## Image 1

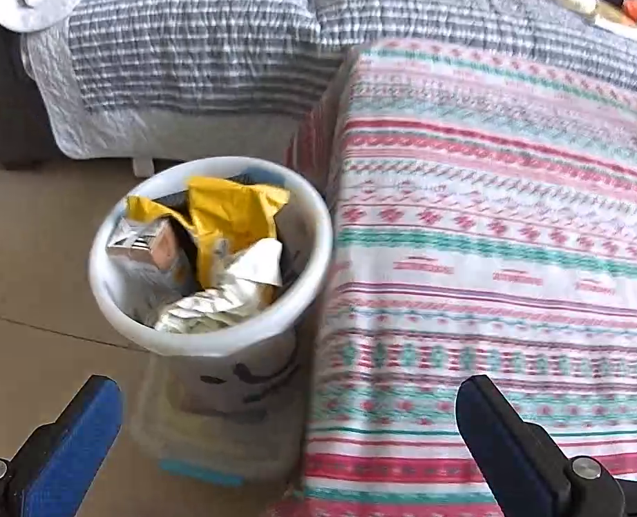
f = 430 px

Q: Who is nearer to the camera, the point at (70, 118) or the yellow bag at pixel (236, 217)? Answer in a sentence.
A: Comparing the point at (70, 118) and the yellow bag at pixel (236, 217), the smaller distance from the camera belongs to the yellow bag at pixel (236, 217).
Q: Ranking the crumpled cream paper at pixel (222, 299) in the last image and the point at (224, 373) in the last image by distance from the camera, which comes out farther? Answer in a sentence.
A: For the crumpled cream paper at pixel (222, 299) in the last image versus the point at (224, 373) in the last image, the deeper object is the point at (224, 373) in the last image.
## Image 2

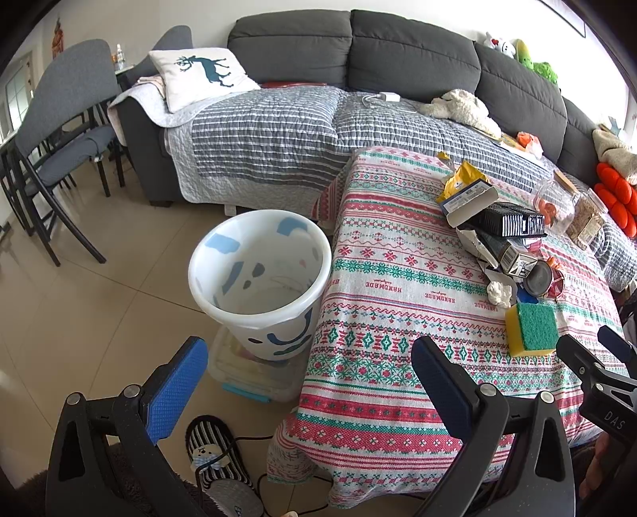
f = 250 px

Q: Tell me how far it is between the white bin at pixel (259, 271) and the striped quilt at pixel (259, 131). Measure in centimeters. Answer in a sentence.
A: Going straight from the white bin at pixel (259, 271) to the striped quilt at pixel (259, 131) covers 36.0 cm.
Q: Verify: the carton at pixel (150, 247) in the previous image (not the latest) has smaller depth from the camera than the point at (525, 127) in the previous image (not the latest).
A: Yep
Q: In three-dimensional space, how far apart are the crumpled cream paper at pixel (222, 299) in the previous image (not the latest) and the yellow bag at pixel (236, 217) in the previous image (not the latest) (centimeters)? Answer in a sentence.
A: The 3D distance between the crumpled cream paper at pixel (222, 299) in the previous image (not the latest) and the yellow bag at pixel (236, 217) in the previous image (not the latest) comes to 6.6 cm.
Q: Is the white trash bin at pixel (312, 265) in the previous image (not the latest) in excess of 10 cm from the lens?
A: Yep
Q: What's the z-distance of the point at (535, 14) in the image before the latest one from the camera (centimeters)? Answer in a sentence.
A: The camera is separated from the point at (535, 14) in the image before the latest one by 51.3 cm.
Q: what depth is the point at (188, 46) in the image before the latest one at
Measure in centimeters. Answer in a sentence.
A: The z-distance from the camera to the point at (188, 46) in the image before the latest one is 55.0 cm.
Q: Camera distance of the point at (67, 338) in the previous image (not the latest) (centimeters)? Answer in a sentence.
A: From the lens, the point at (67, 338) in the previous image (not the latest) is about 55.8 cm away.
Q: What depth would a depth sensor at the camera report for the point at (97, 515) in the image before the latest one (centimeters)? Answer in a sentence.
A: The distance from the camera to the point at (97, 515) in the image before the latest one is 40.5 cm.
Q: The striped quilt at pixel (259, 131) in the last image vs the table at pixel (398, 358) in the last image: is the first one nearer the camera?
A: Nope
